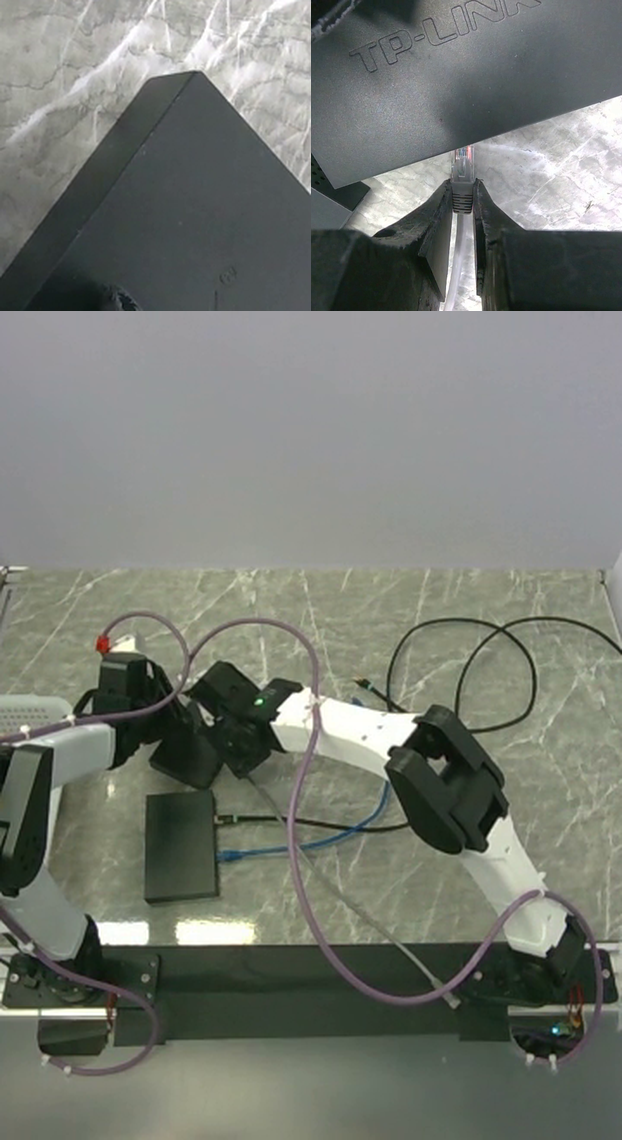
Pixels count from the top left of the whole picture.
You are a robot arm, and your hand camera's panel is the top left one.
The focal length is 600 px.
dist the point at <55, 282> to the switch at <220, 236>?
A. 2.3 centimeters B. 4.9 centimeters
B. 4.9 centimeters
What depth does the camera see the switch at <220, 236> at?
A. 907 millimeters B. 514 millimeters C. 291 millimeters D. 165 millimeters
D. 165 millimeters
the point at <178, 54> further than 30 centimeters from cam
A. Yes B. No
B. No
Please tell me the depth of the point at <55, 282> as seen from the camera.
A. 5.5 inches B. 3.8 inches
A. 5.5 inches
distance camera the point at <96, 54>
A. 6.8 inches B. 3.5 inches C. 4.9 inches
A. 6.8 inches
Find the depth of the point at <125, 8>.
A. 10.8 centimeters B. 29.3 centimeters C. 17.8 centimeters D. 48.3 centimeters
C. 17.8 centimeters
